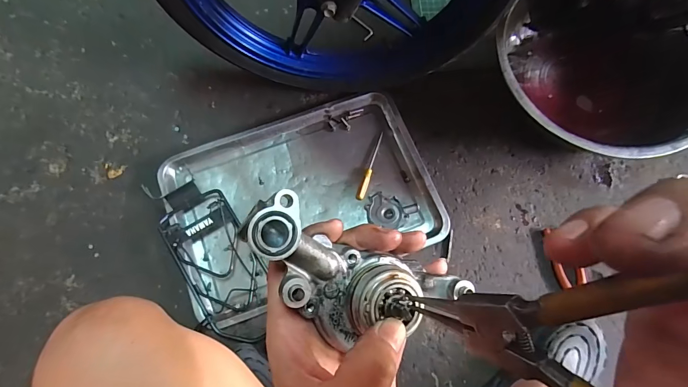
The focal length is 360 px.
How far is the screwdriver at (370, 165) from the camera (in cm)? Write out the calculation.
Edge pixels: (383, 132), (358, 200)
Actual size across the line of sight ≈ 14.5 cm
Size in pixels = √((383 - 358)² + (200 - 132)²) = 72 px
Distance from the camera = focal length · actual size / size in pixels = 360 · 14.5 / 72 = 72.5 cm
